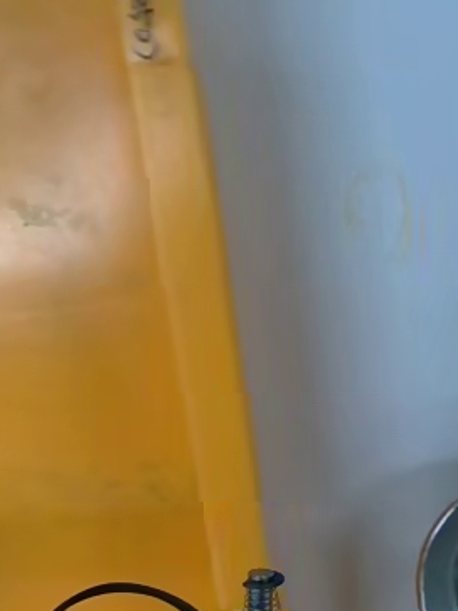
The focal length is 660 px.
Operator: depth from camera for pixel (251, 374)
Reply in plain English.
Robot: From the lens, pixel (251, 374) is about 245 mm away.
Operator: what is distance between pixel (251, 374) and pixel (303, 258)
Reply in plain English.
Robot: Pixel (251, 374) and pixel (303, 258) sit about 47 mm from each other.
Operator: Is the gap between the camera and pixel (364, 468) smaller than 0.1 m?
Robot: No
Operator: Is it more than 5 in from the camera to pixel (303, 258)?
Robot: Yes
